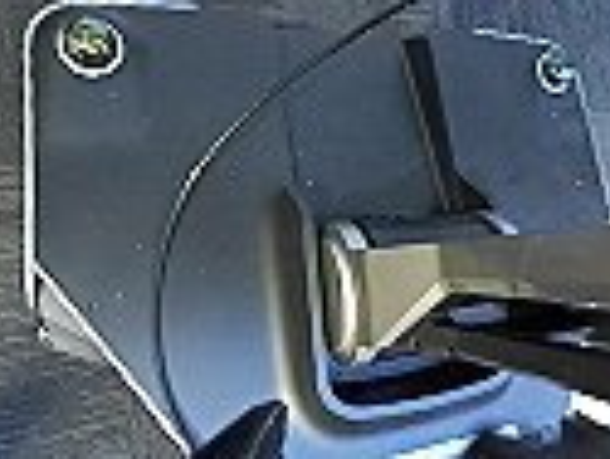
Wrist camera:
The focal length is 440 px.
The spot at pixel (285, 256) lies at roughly 41 cm from the camera.
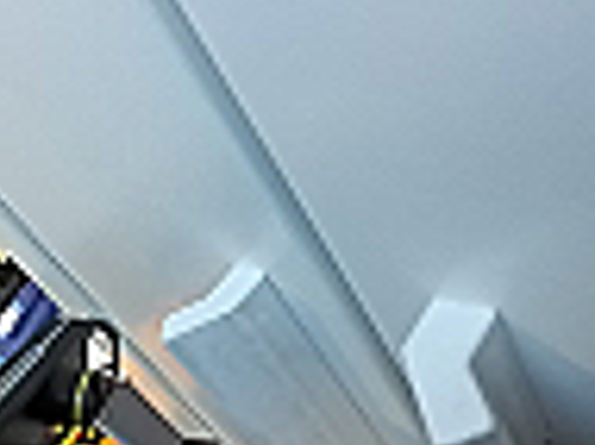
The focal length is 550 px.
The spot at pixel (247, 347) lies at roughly 14 cm from the camera.
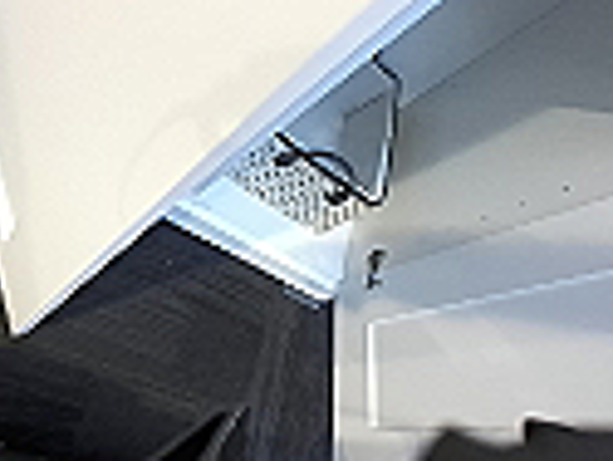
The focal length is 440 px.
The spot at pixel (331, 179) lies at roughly 83 cm from the camera.
